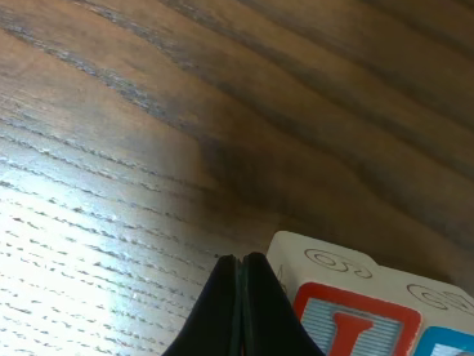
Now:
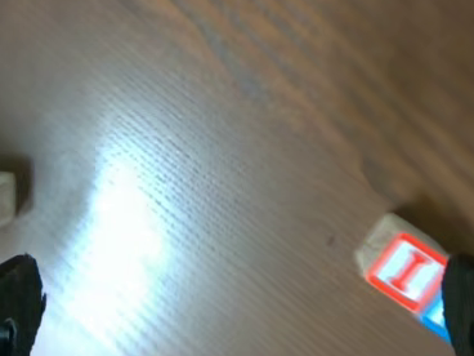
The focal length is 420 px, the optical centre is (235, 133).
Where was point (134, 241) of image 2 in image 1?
out of view
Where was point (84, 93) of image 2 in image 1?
out of view
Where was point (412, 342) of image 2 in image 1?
out of view
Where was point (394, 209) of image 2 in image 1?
[286, 221]
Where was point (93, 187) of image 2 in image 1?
out of view
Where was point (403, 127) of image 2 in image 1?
[257, 66]
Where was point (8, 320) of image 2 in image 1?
on the gripper
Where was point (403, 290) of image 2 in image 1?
out of view
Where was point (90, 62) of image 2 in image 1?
out of view
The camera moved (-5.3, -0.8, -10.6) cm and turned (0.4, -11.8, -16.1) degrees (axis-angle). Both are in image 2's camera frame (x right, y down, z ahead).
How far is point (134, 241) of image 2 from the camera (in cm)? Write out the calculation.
In image 1: out of view, so can't triangulate
Depth ≈ 24.5 cm
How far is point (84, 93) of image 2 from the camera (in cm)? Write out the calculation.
In image 1: out of view, so can't triangulate
Depth ≈ 23.9 cm
